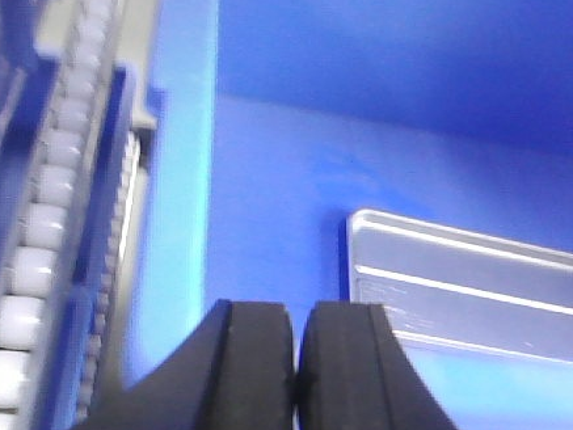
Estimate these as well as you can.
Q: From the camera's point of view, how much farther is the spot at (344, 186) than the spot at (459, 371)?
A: approx. 28.7 cm
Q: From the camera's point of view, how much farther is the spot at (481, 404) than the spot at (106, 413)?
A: approx. 9.7 cm
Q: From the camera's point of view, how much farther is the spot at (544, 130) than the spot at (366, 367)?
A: approx. 44.8 cm
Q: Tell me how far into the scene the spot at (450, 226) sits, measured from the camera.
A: approx. 44.8 cm
